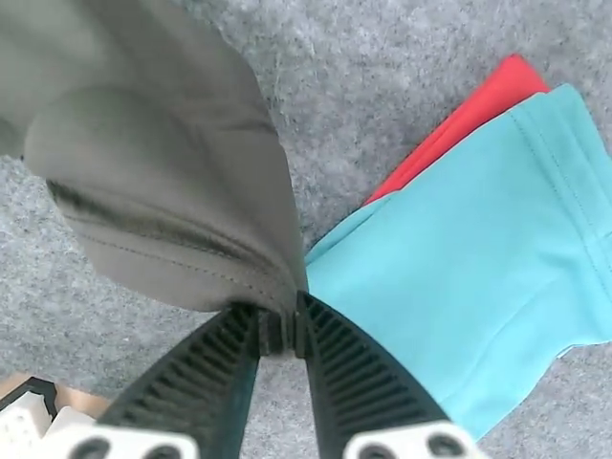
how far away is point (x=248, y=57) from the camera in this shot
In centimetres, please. approximately 21.8 cm
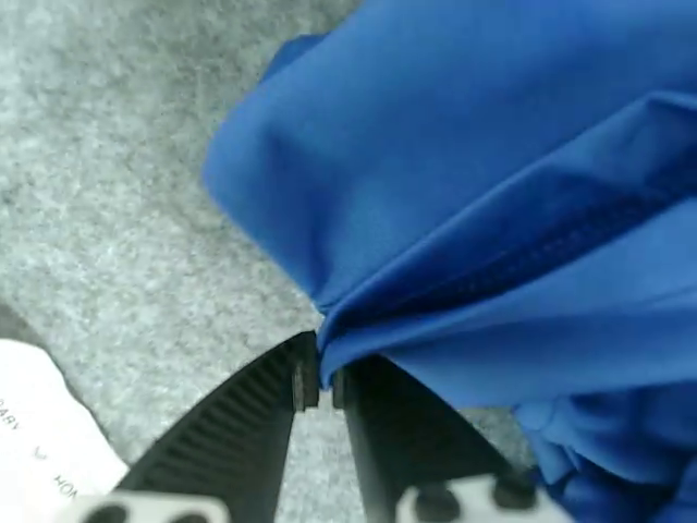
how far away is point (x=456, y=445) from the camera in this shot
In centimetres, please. approximately 9.0 cm
